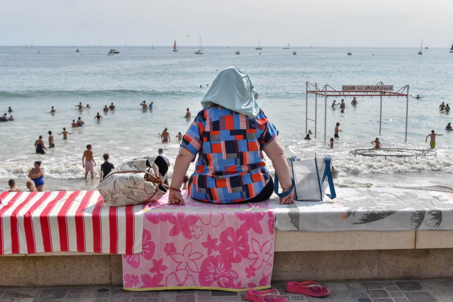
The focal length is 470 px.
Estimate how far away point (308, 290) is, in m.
3.11
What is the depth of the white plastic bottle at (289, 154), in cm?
362.7
